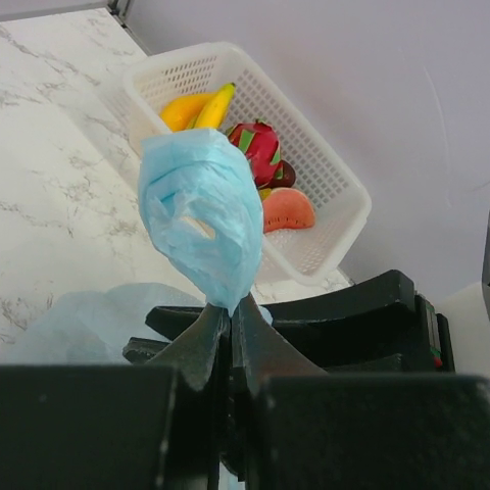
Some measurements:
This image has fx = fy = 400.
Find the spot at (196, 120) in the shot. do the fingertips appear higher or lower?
In the shot, the fingertips appear lower than the spot at (196, 120).
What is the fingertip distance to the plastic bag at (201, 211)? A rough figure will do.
46 mm.
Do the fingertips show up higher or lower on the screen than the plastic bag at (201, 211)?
In the 2D image, the fingertips appear lower than the plastic bag at (201, 211).
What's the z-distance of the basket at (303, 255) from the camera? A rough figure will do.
That's 579 mm.
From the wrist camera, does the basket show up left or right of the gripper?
Right!
